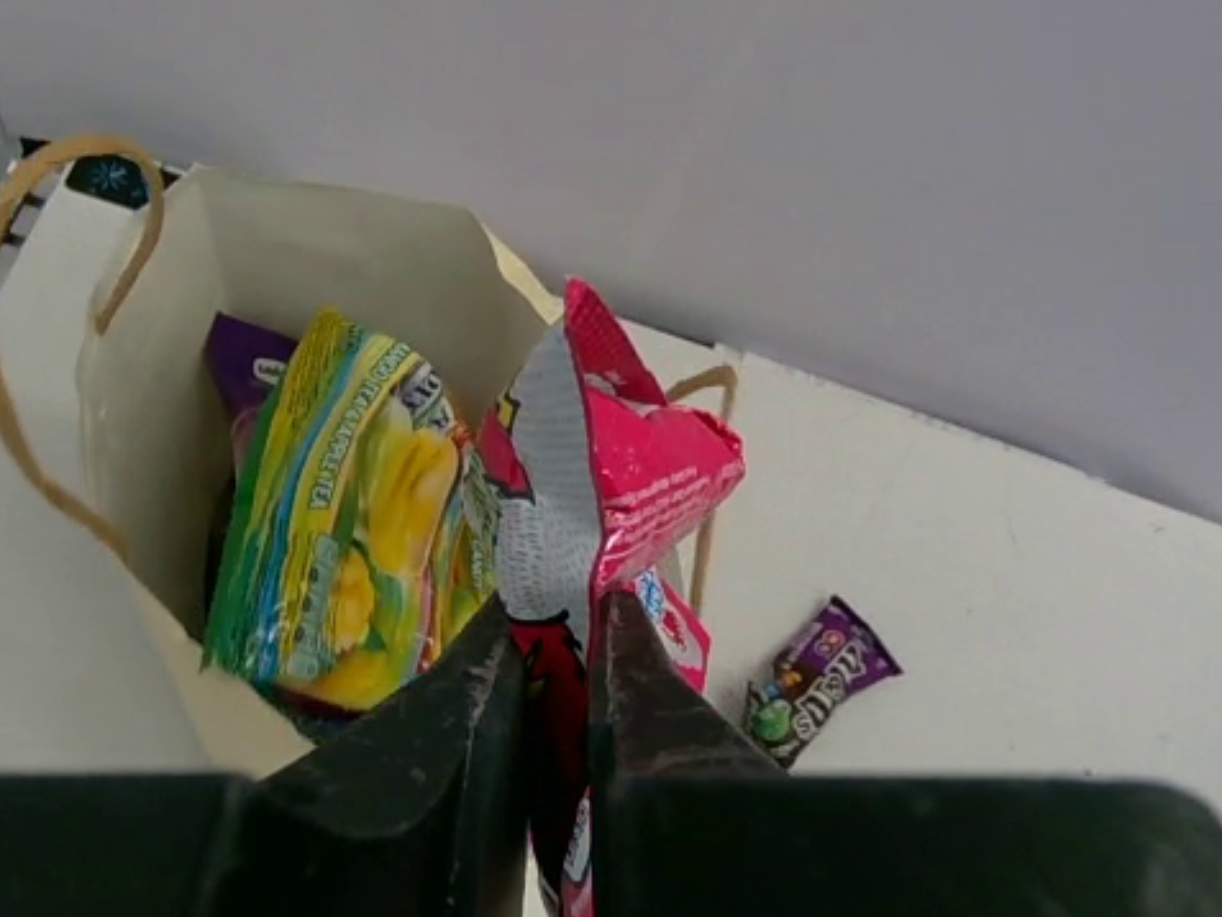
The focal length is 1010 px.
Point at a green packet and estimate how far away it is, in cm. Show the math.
Position in the image: (359, 539)
Endpoints: (312, 698), (421, 359)
Span in the image = √((421 − 312)² + (698 − 359)²) = 356 px
Real span ≈ 11.2 cm
Distance = focal length × real span ÷ span in the image = 1010 × 11.2 ÷ 356 = 31.8 cm
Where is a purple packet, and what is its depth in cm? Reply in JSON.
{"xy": [839, 657], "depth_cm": 59.5}
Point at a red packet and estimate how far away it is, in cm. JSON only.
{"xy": [605, 470], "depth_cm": 13.1}
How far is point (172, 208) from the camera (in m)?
0.319
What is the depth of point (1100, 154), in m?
0.491
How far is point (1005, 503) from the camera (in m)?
0.706
